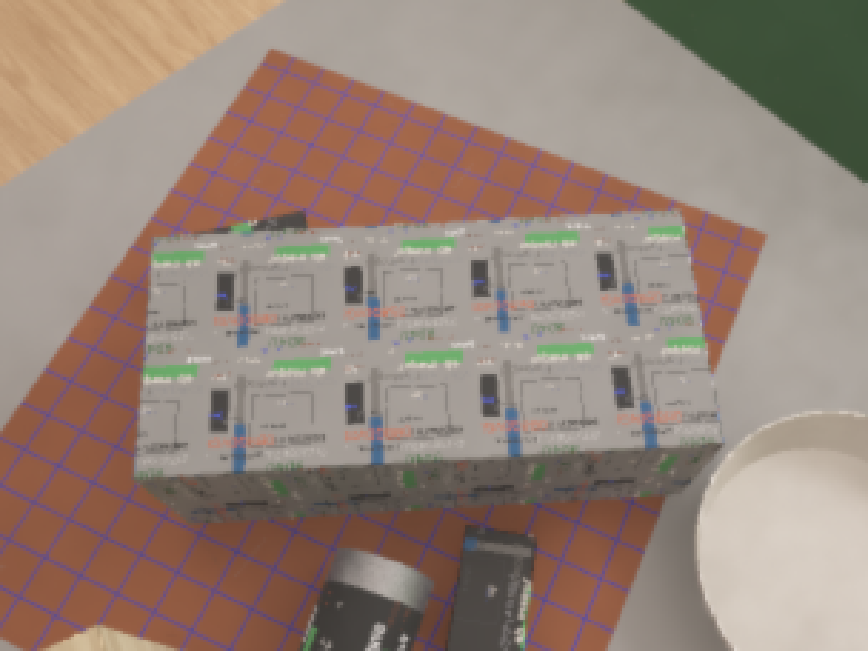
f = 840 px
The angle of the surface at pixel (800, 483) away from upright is 90 degrees.
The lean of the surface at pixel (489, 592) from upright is 90 degrees.
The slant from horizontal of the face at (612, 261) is 0 degrees.
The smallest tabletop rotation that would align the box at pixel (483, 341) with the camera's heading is 89 degrees.
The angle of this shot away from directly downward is 27 degrees.
